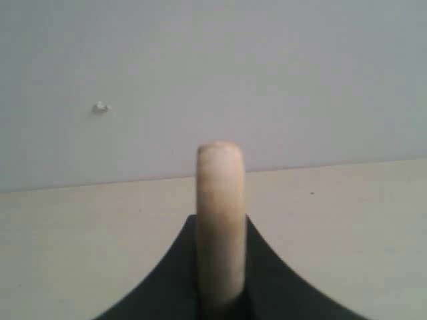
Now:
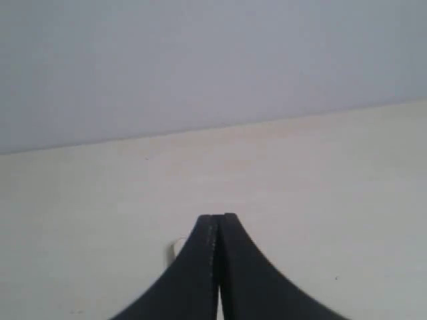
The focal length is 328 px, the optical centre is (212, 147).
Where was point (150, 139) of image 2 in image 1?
[294, 168]
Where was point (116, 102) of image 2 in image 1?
[263, 115]
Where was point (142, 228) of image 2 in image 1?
[337, 287]
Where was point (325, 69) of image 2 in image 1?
out of view
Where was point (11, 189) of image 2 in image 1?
[122, 221]
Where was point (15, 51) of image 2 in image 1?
[157, 46]
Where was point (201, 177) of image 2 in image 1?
[401, 217]
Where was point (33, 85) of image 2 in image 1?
[167, 91]
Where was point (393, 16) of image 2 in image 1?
out of view
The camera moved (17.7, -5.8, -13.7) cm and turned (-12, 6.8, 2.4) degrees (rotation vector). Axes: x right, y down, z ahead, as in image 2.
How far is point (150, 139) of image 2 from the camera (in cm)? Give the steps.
Match in image 1: (294, 168)
Lens distortion: small
Corrected for the turn = (294, 168) rotated by (12, -6.8, -2.4) degrees = (253, 97)
Parallax in x = 253 - 150 = 103 px
Pixels from centre = 253 - 212 = 41 px
Depth = (focal length × move right - pixels from centre × move ahead) / parallax = (328 × 17.7 - 41 × (-13.7)) / 103 = (5805.6 - (-561.7)) / 103 = 6367.3 / 103 = 61.8 cm
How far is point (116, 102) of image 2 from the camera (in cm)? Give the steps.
Match in image 1: (263, 115)
Lens distortion: small
Corrected for the turn = (263, 115) rotated by (12, -6.8, -2.4) degrees = (222, 42)
Parallax in x = 222 - 116 = 106 px
Pixels from centre = 222 - 212 = 10 px
Depth = (focal length × move right - pixels from centre × move ahead) / parallax = (328 × 17.7 - 10 × (-13.7)) / 106 = (5805.6 - (-137)) / 106 = 5942.6 / 106 = 56.1 cm
